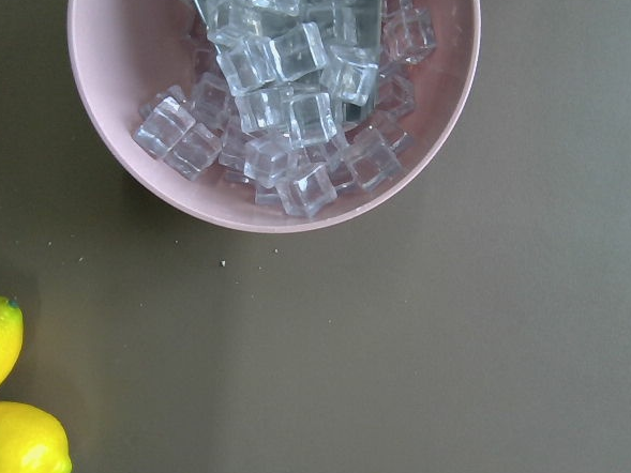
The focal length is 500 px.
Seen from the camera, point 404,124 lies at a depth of 29 cm.
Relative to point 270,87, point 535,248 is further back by 9 cm.
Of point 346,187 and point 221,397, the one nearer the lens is point 346,187.
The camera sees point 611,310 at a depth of 35 cm.
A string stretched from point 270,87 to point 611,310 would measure 28 cm.
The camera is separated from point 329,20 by 25 cm.
